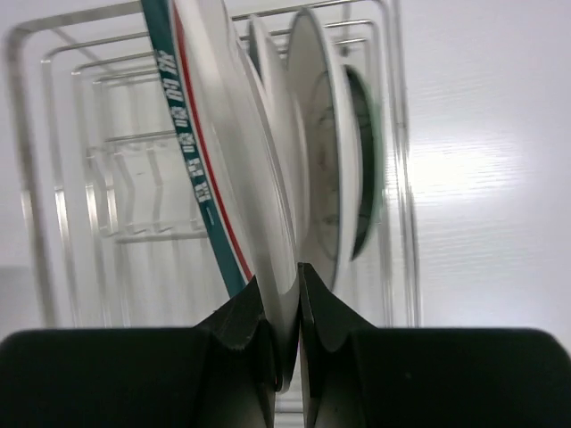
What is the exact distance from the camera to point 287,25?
347mm

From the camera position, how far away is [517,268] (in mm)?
340

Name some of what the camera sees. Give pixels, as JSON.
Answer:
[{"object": "rack", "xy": [27, 178]}]

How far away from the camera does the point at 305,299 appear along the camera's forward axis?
0.099m

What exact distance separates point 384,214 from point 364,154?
0.159 m

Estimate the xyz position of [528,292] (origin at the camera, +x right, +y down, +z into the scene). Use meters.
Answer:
(0.232, 0.072, 0.340)

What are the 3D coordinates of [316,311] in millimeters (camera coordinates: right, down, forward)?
(6, 24, 89)

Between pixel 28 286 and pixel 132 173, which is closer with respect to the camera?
pixel 132 173

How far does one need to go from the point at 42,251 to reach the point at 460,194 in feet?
1.539

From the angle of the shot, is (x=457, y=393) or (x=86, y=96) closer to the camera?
(x=457, y=393)

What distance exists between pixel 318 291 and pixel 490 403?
0.246 ft

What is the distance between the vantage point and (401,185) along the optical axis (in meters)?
0.351

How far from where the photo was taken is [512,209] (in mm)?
336

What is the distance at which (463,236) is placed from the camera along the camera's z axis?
345 mm

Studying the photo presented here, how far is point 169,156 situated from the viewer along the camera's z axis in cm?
38.1

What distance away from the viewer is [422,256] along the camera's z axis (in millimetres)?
352

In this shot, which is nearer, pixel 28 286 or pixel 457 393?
pixel 457 393

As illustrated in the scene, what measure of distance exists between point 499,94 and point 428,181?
0.338ft
